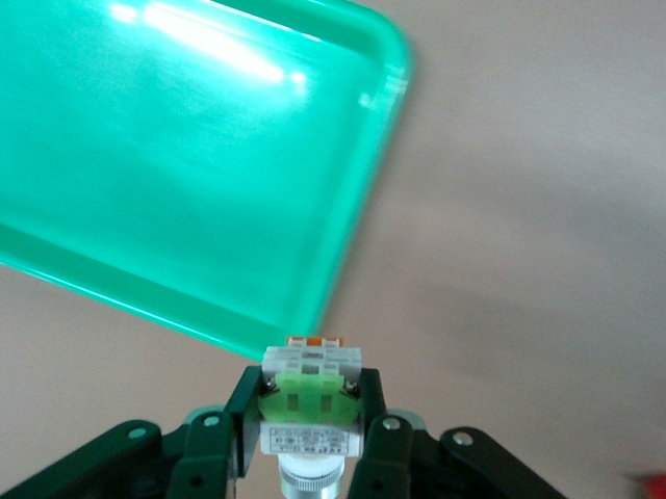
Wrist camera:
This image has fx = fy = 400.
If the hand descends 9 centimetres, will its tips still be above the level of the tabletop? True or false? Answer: true
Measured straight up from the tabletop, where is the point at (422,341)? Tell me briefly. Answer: It's 0 centimetres up.
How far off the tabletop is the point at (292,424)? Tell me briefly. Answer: Its height is 17 centimetres.
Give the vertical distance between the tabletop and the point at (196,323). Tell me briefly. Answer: It's 2 centimetres up.
